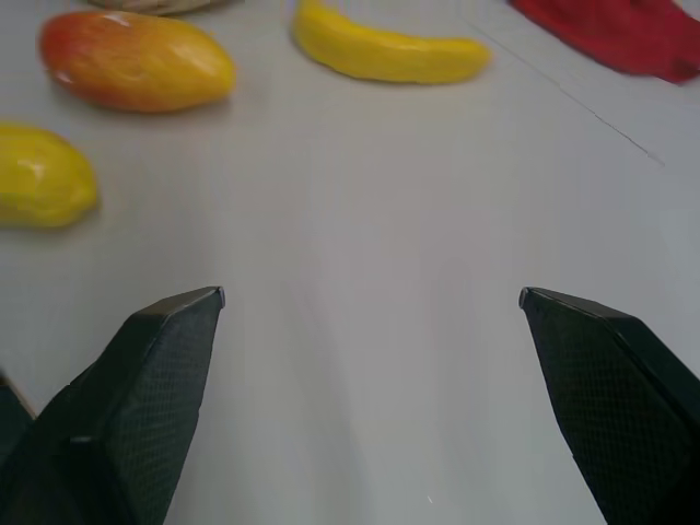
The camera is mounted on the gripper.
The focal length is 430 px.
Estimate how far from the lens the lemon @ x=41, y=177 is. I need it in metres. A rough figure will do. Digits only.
0.19
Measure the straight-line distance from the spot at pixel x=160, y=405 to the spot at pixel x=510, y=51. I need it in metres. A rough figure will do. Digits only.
0.41
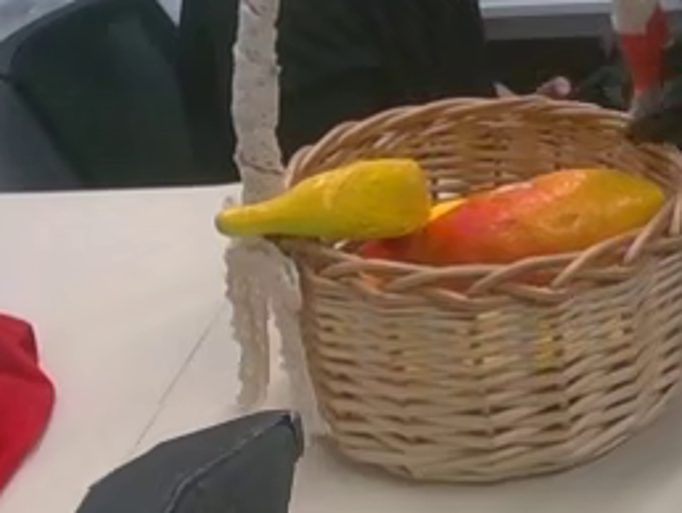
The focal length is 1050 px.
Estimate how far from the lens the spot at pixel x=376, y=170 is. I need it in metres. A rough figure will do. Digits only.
0.45
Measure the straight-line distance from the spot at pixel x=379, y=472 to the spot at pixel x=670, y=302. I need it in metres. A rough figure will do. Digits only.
0.15
